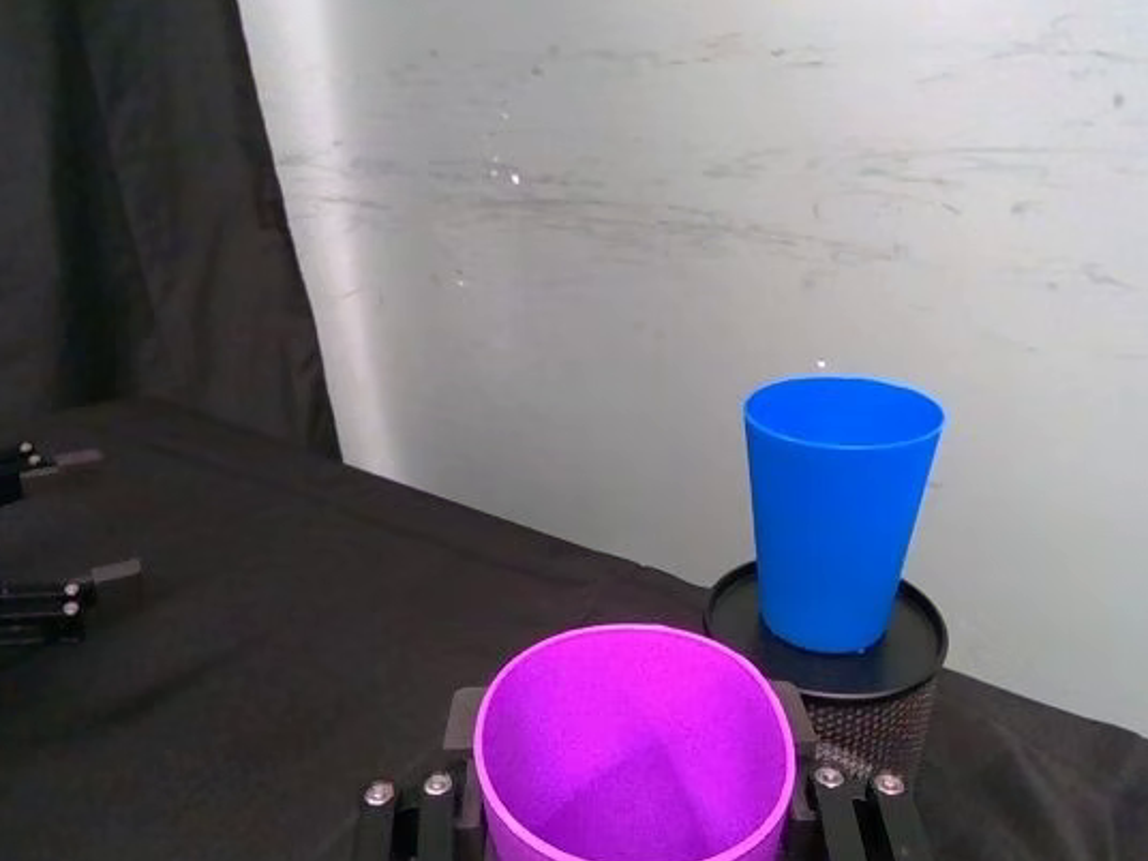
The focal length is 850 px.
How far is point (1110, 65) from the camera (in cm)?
52.0
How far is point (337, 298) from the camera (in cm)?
101.2
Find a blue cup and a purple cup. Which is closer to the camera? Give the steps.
Blue cup: at (829, 532), depth ≈ 26.1 cm
Purple cup: at (635, 746), depth ≈ 16.5 cm
Compare the depths: 16.5 < 26.1
Closer to the camera: purple cup
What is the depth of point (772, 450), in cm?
26.1
